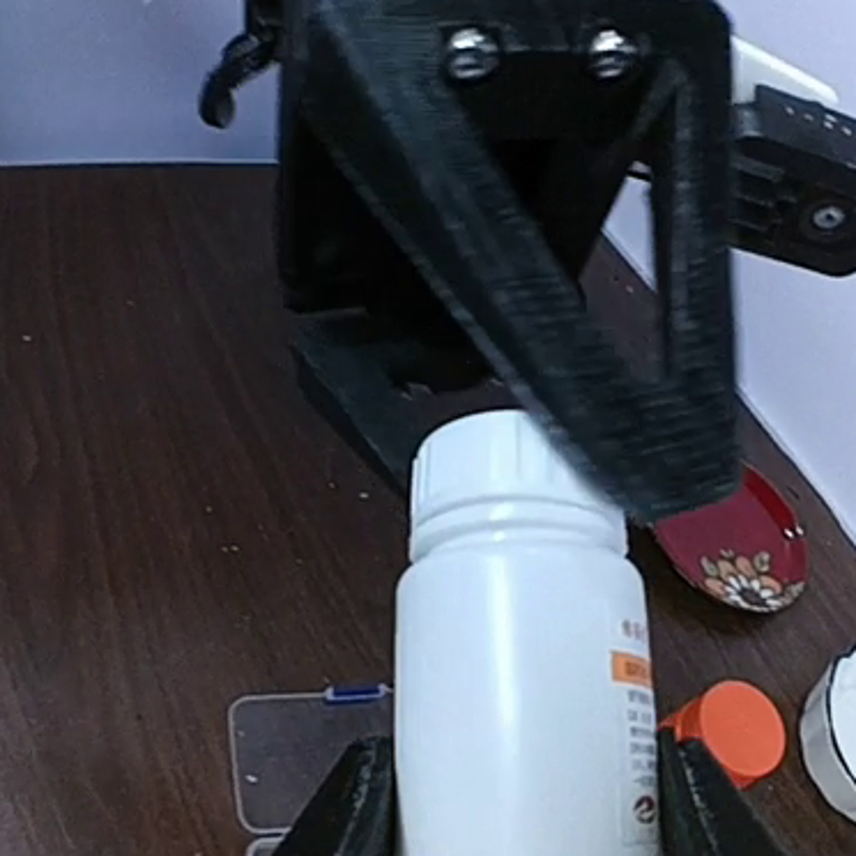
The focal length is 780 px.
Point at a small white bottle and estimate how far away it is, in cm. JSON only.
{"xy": [528, 719], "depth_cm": 7.8}
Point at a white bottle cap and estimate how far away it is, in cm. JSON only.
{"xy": [486, 456], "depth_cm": 9.5}
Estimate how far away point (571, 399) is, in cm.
9.0
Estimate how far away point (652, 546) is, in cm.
54.6
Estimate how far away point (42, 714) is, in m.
0.30
